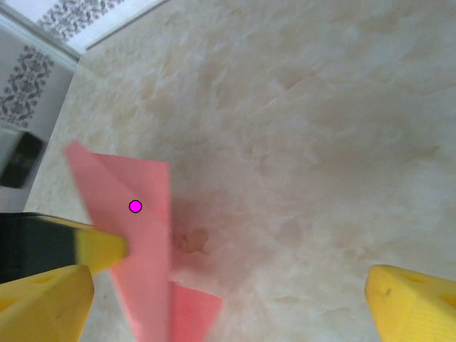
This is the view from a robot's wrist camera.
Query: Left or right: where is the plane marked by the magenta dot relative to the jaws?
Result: Left
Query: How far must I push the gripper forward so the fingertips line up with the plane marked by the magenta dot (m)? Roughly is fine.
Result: 0.12 meters
